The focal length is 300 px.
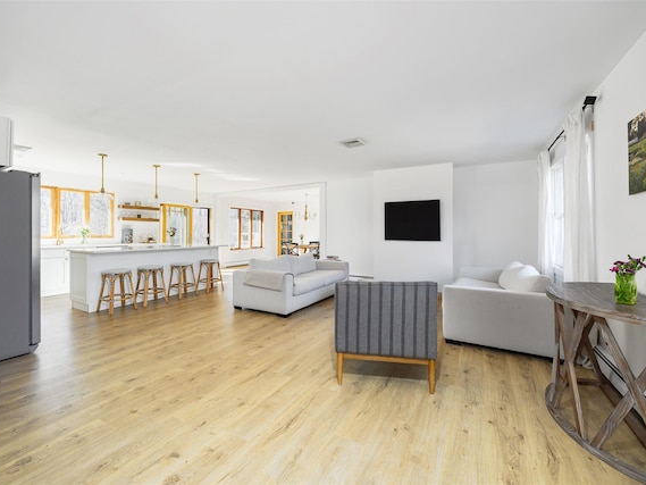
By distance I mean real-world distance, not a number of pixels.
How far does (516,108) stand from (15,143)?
21.4ft

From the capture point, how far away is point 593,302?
179cm

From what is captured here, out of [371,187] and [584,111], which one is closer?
[584,111]

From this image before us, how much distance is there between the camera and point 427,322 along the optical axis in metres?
2.31

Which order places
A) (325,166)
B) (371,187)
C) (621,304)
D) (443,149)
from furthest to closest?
(371,187) → (325,166) → (443,149) → (621,304)

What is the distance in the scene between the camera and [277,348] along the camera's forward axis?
126 inches

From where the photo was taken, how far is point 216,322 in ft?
13.4

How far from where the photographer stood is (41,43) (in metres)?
2.00

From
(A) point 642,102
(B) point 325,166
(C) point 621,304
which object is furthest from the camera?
(B) point 325,166

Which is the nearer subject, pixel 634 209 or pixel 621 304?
pixel 621 304

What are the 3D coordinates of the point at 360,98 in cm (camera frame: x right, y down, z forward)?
(35, -140, 296)

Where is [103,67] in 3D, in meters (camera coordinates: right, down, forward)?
(-1.74, -1.38, 2.32)

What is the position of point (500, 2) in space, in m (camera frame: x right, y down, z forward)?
(1.00, -1.36, 1.77)

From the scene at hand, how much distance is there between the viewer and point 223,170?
6277 millimetres

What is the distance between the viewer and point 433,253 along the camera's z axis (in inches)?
232

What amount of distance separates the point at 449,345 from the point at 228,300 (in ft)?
12.2

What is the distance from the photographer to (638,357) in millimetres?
2151

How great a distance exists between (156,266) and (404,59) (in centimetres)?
499

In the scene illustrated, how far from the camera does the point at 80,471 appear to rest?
1474 millimetres

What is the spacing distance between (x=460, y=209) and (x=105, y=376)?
20.3ft

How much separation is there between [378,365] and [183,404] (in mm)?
1672

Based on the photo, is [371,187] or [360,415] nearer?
[360,415]

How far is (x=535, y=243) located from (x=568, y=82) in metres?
3.69
